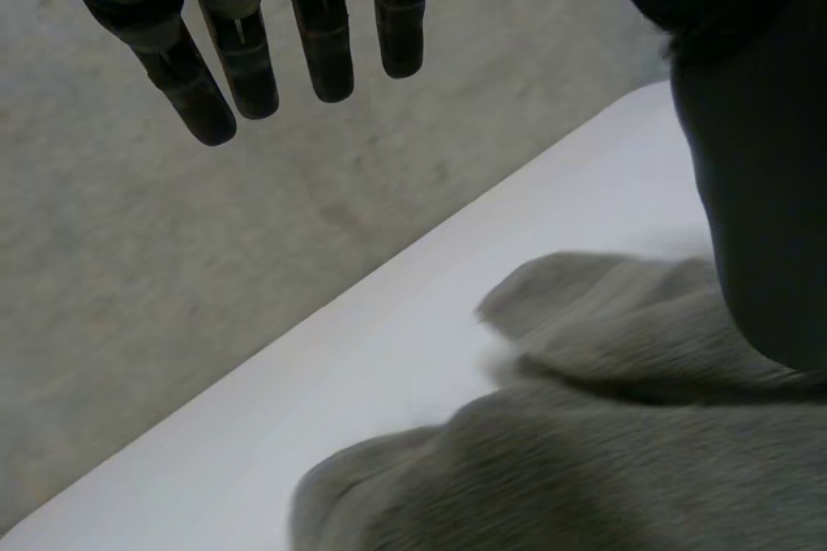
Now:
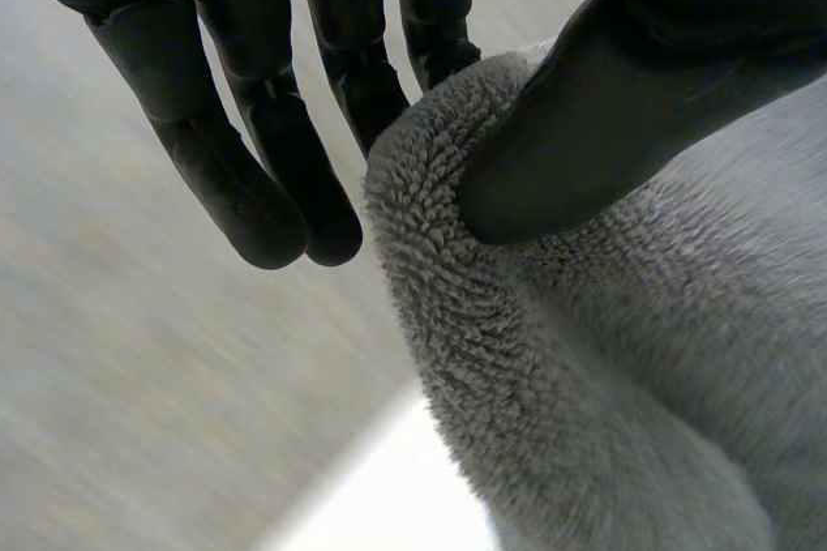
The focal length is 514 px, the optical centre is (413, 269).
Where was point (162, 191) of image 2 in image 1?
[65, 73]
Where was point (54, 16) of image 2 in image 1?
out of view
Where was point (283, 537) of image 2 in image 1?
[149, 429]
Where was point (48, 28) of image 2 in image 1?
out of view
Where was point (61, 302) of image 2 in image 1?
out of view
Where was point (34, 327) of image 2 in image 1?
out of view
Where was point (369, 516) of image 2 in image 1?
[222, 416]
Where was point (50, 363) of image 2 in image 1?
out of view
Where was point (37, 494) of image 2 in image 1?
out of view
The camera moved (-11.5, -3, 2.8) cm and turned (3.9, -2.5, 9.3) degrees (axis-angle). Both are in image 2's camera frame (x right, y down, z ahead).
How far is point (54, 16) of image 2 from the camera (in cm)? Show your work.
Same point in image 1: out of view, so can't triangulate
Estimated depth ≈ 54.8 cm
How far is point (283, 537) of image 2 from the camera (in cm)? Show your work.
Same point in image 1: (149, 429)
Lens distortion: small
Corrected for the turn = (149, 429) rotated by (-3.9, 2.5, -9.3) degrees = (202, 504)
Shift in x = 202 - 283 = -81 px
Pixels from centre = 202 - 413 = -211 px
Depth = (focal length * move right - pixels from centre * move ahead) / shift = (514 * (-11.5) - (-211) * 2.8) / (-81) = (-5911 - (-590.8)) / (-81) = -5320.2 / (-81) = 65.7 cm
